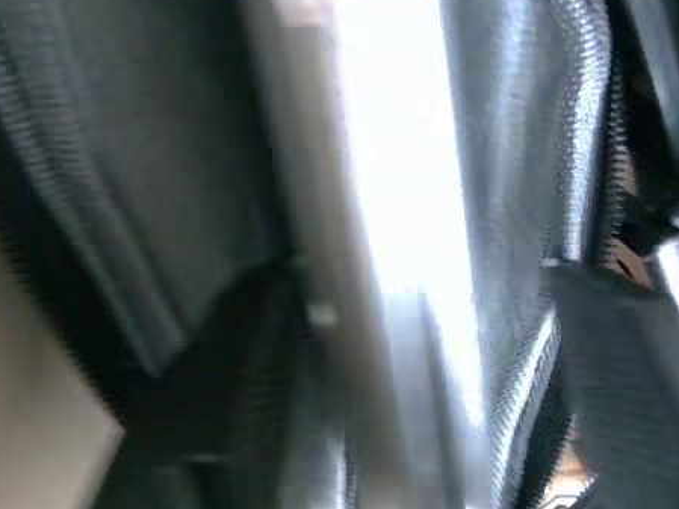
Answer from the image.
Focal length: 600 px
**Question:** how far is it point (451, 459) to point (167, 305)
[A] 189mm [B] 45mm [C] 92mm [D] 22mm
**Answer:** B

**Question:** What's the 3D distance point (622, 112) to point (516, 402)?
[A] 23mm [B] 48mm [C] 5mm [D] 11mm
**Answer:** B

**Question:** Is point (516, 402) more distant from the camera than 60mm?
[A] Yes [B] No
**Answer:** A

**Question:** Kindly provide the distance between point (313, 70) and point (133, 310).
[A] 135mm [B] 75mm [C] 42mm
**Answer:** C

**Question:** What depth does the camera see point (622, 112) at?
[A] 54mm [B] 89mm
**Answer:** B

